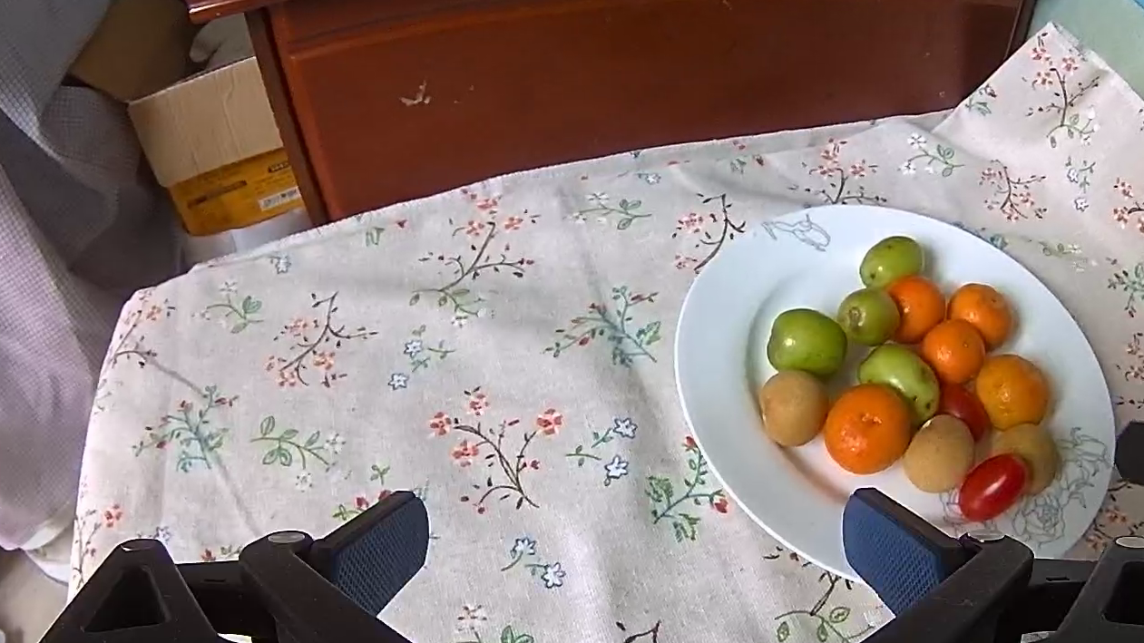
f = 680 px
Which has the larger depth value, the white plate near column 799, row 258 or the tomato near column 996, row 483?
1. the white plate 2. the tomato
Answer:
1. the white plate
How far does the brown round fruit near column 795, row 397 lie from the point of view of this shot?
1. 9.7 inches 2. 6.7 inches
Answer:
1. 9.7 inches
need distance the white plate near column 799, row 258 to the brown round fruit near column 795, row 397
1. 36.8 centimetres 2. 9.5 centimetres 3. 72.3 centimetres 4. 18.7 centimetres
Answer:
2. 9.5 centimetres
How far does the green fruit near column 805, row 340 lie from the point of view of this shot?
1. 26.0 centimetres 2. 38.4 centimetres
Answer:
1. 26.0 centimetres
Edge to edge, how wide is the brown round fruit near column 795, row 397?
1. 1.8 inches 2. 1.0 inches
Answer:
2. 1.0 inches
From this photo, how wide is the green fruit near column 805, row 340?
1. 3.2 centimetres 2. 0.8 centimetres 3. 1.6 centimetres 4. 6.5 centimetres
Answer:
1. 3.2 centimetres
